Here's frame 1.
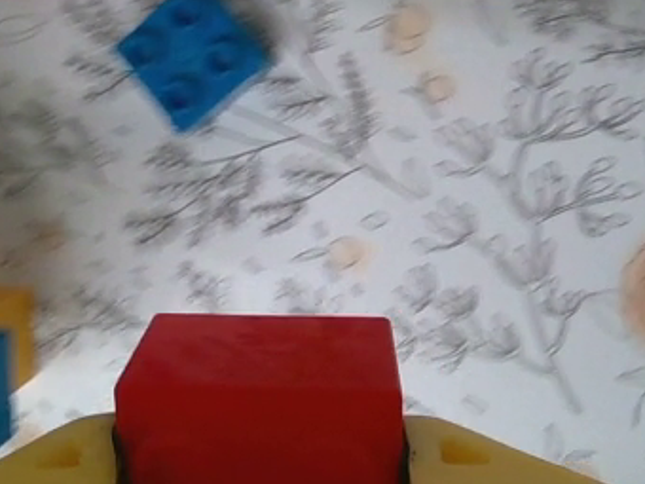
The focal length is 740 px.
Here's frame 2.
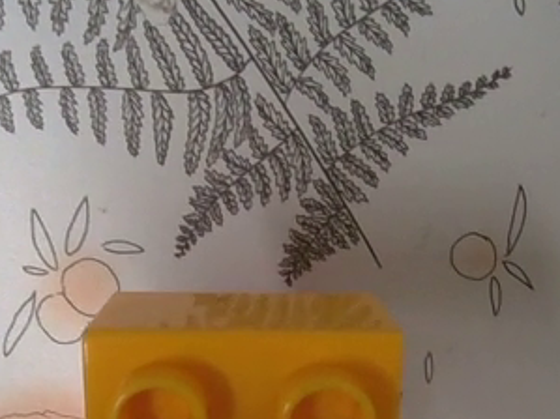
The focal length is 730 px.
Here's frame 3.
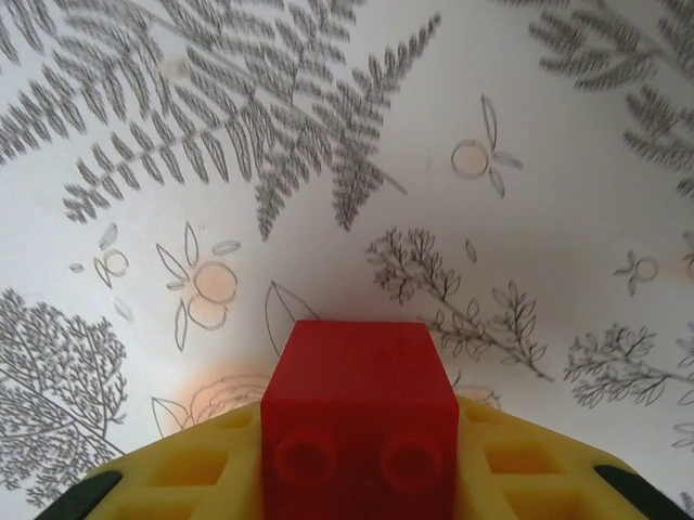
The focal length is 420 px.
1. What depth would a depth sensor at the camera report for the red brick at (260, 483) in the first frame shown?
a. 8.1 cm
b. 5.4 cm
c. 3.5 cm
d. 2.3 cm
a
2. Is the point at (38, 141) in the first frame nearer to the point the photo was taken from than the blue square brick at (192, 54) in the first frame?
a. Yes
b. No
b
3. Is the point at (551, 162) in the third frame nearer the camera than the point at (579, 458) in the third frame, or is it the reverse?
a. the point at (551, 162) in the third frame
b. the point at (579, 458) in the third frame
b
